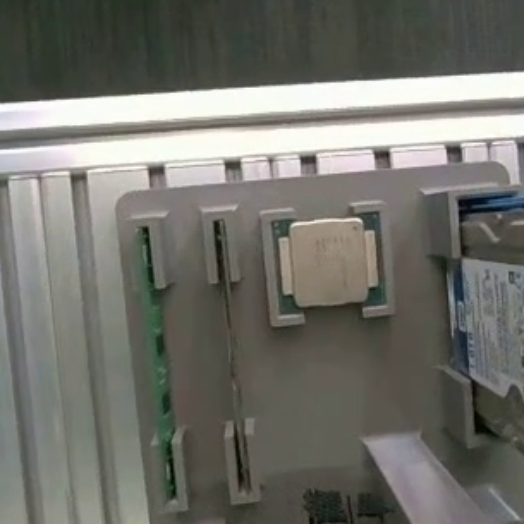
### Is the square silver processor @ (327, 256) too wide for a 3 cm grip?
Yes

### In the wrist camera image, which vertical direction is the square silver processor from the grey parts tray @ (267, 394)? Reply with down or up.
Up

